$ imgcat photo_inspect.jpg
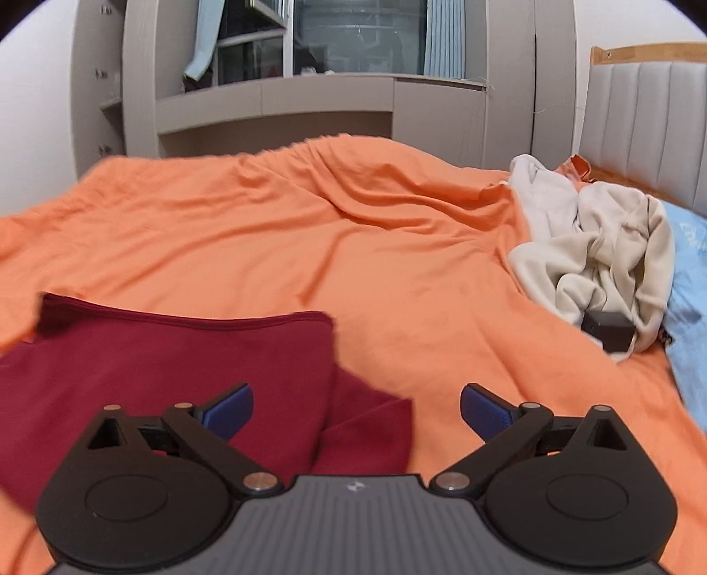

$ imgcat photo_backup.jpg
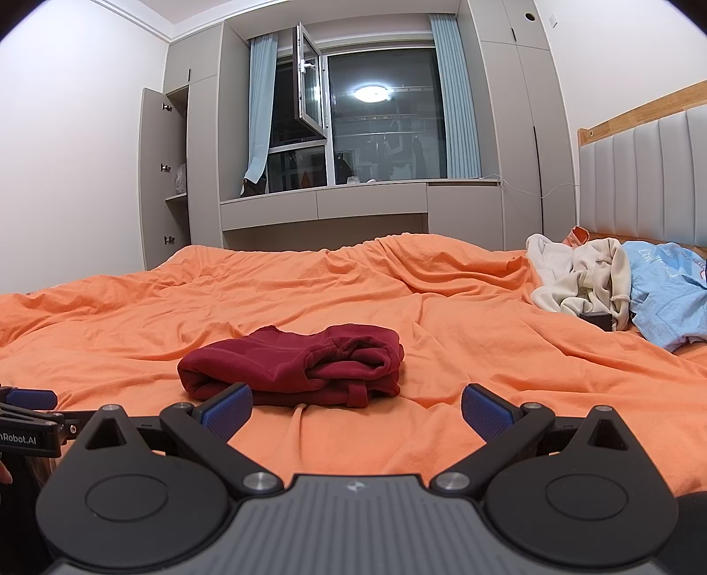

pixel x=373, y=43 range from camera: 216 cm.
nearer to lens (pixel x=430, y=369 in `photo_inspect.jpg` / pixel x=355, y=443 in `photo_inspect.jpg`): Pixel x=355, y=443 in `photo_inspect.jpg`.
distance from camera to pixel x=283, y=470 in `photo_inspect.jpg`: 17 cm.
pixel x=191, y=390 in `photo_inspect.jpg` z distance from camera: 23 cm.
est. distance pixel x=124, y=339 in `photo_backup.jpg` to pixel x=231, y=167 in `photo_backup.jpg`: 190 cm.
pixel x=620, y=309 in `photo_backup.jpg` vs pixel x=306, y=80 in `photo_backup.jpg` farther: Pixel x=306, y=80 in `photo_backup.jpg`.
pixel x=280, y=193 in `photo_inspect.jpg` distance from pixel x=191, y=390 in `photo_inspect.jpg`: 58 cm.
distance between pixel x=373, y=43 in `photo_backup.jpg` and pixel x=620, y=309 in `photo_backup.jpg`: 284 cm.
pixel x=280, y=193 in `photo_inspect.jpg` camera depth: 71 cm.
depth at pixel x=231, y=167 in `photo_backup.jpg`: 214 cm.
